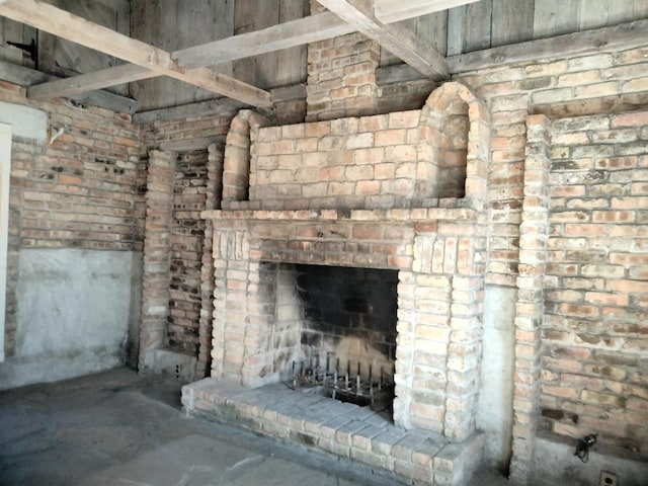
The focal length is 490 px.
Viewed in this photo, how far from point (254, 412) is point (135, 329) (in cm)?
242

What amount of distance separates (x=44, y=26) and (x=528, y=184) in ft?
10.6

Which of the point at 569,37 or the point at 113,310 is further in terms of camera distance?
the point at 113,310

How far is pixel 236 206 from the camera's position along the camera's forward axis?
14.3 feet

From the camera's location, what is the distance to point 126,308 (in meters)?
5.68

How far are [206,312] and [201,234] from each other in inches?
34.4

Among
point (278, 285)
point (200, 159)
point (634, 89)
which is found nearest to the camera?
point (634, 89)

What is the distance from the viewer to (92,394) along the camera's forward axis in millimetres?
4758

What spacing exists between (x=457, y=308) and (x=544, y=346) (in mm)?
659

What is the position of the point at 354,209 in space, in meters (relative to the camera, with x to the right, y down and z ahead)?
(0.23, -0.25, 3.68)

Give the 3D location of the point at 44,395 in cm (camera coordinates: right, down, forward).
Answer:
(-266, 145, 464)

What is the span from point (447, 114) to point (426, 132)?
0.29 m

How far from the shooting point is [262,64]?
4.64 m

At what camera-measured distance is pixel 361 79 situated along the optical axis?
3922 millimetres

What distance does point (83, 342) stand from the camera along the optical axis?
17.4 feet

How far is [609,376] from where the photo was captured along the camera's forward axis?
10.2ft

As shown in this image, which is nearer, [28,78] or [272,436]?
[272,436]

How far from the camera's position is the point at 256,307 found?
4.34 meters

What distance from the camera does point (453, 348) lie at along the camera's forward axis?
3.31 metres

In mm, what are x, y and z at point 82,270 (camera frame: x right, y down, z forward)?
(-2605, 300, 5277)

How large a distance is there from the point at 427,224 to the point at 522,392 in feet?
4.19

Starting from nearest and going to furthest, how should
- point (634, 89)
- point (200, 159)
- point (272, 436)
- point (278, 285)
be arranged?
point (634, 89) < point (272, 436) < point (278, 285) < point (200, 159)

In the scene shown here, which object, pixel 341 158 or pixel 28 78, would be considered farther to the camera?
pixel 28 78
